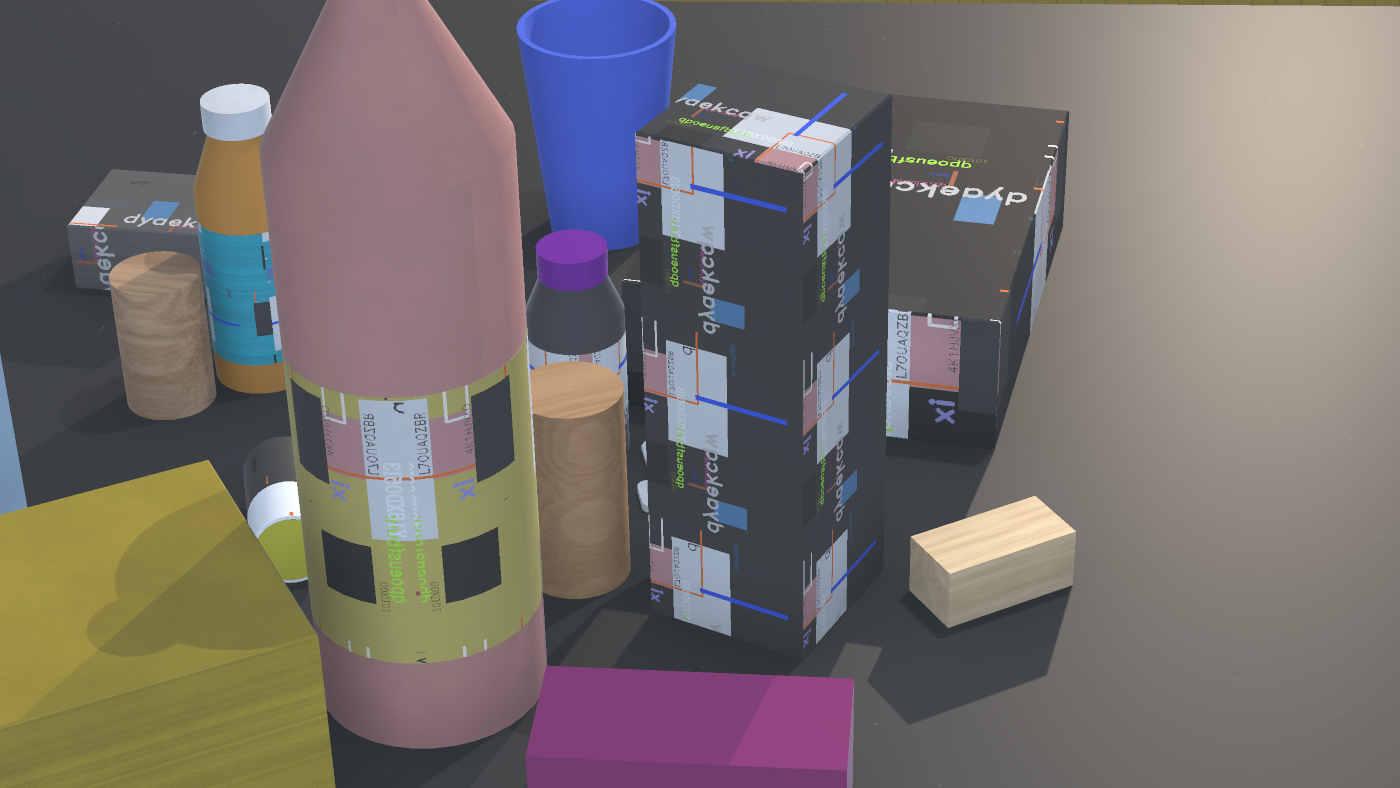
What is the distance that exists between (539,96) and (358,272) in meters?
0.408

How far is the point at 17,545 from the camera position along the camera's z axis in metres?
1.008

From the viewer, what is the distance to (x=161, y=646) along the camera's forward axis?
3.134ft

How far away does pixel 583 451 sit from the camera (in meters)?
1.090

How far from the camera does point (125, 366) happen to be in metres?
1.242

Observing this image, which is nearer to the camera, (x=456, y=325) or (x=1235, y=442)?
(x=456, y=325)

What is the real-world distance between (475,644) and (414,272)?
0.525ft

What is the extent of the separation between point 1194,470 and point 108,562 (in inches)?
18.45

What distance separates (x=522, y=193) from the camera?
1.426 meters

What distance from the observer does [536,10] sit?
1355mm

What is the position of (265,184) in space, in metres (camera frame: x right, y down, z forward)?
(-0.148, -0.071, 0.953)

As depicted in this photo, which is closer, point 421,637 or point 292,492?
point 421,637

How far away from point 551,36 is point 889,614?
394mm

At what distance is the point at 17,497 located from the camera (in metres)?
1.069

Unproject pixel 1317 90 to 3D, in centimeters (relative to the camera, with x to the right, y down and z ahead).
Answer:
(33.4, -16.4, 151.0)

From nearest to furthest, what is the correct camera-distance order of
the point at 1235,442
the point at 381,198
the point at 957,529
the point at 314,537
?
the point at 381,198 < the point at 314,537 < the point at 957,529 < the point at 1235,442

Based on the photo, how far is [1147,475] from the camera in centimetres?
119.5
